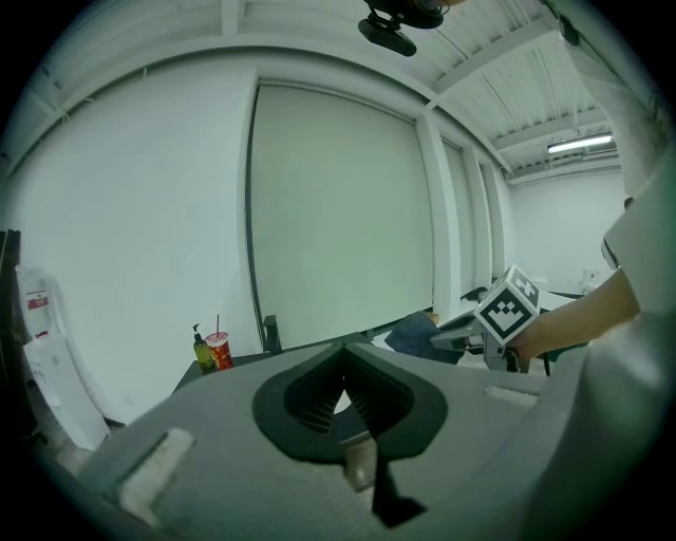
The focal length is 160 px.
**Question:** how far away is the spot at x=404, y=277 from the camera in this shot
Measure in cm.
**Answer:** 122 centimeters

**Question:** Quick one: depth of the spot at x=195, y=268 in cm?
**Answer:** 57 centimeters

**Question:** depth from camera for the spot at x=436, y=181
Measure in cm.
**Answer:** 119 centimeters

